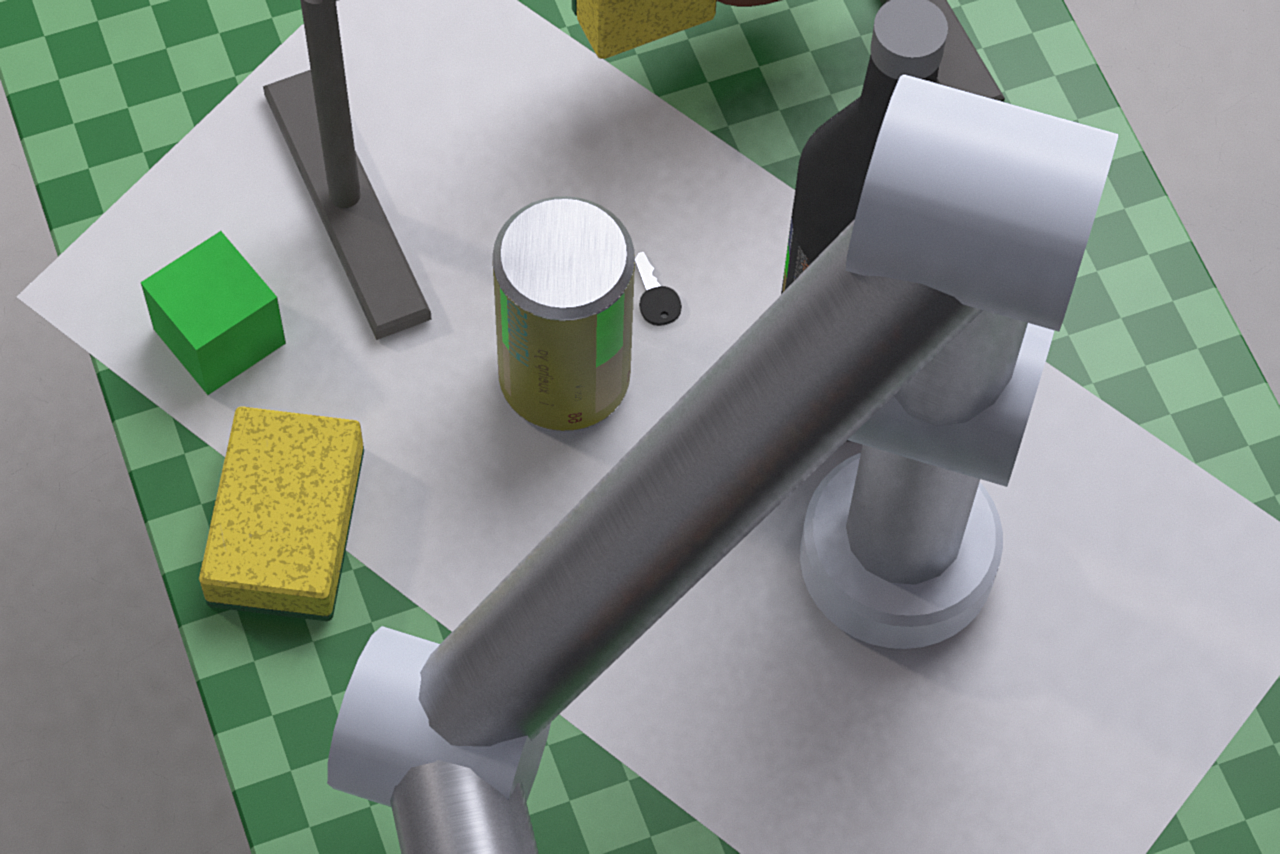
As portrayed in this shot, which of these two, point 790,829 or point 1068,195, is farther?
point 790,829

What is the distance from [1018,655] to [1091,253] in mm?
229

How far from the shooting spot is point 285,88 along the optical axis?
1.464m

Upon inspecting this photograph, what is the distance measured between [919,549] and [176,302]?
1.249 ft

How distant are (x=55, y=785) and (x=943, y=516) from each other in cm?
93.1

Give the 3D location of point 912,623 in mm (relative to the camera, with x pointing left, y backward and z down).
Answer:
(-127, -1313, 92)

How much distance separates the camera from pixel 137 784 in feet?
6.494

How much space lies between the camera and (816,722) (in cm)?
132.4

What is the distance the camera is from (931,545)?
1.282 metres

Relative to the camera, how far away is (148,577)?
2051 millimetres

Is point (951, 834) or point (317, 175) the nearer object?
point (951, 834)

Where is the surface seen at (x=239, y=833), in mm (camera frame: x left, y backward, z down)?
(280, -1965, 285)

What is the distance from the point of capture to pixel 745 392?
1035 millimetres

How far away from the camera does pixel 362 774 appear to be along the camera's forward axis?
1.173m

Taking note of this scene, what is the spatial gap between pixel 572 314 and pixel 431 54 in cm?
26.5

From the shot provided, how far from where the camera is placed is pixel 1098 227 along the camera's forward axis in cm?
145.1

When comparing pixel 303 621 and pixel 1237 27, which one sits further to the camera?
pixel 1237 27
